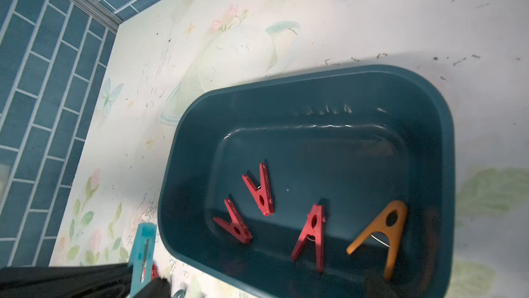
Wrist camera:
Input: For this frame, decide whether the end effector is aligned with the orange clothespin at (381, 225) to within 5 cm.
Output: No
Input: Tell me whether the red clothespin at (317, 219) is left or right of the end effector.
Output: Right
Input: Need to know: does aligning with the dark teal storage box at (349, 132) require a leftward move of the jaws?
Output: No
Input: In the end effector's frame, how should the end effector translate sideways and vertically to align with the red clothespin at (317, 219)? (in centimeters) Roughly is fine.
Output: Right by 5 cm and down by 4 cm
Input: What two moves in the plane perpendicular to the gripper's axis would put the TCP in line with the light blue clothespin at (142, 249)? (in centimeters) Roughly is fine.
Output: Left by 9 cm and down by 4 cm
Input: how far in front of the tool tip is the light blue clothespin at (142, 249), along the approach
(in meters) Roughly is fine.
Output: 0.05 m
